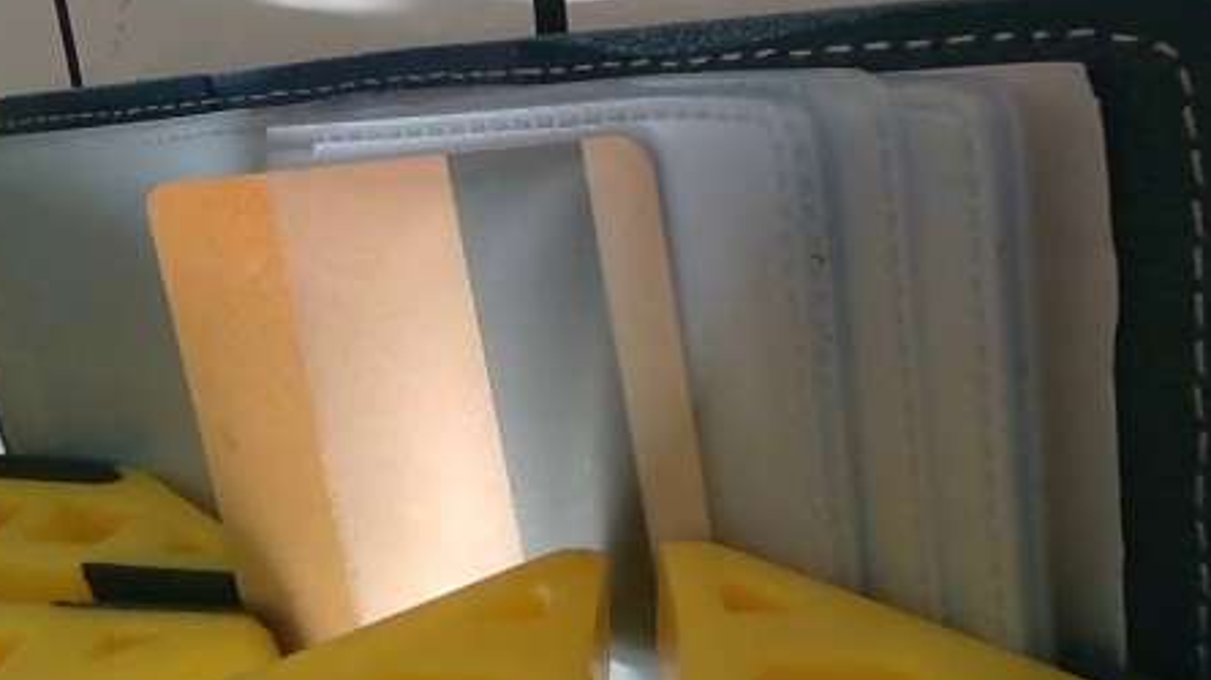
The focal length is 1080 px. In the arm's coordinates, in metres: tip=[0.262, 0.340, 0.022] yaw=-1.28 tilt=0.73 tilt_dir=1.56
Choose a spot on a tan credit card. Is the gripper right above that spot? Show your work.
Tan credit card: pixel (330, 357)
Spot straight below the gripper: (638, 601)
Offset right in the image ≈ -0.029 m
Offset up in the image ≈ 0.018 m
Image right, in the arm's axes = (cos(yaw), sin(yaw)) = (cos(-1.28), sin(-1.28)) = (0.287, -0.958)
Image up, in the arm's axes = (-sin(yaw), cos(yaw)) = (0.958, 0.287)
Move = offset right * image right + offset up * image up = -0.029 * (0.287, -0.958) + 0.018 * (0.958, 0.287) = (0.009, 0.033) m
New position = tip + move = (0.262, 0.340) + (0.009, 0.033) = (0.271, 0.373) m
Distance to move = sqrt(0.009^2 + 0.033^2) = 0.034 m
Lined up (within 0.02 m)? 0.034 >= 0.02, so no
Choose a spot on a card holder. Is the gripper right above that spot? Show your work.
Card holder: pixel (1174, 357)
Spot straight below the gripper: (638, 601)
Offset right in the image ≈ 0.038 m
Offset up in the image ≈ 0.029 m
Image right, in the arm's axes = (cos(yaw), sin(yaw)) = (cos(-1.28), sin(-1.28)) = (0.287, -0.958)
Image up, in the arm's axes = (-sin(yaw), cos(yaw)) = (0.958, 0.287)
Move = offset right * image right + offset up * image up = 0.038 * (0.287, -0.958) + 0.029 * (0.958, 0.287) = (0.039, -0.028) m
New position = tip + move = (0.262, 0.340) + (0.039, -0.028) = (0.301, 0.312) m
Distance to move = sqrt(0.039^2 + (-0.028)^2) = 0.048 m
Lined up (within 0.02 m)? 0.048 >= 0.02, so no
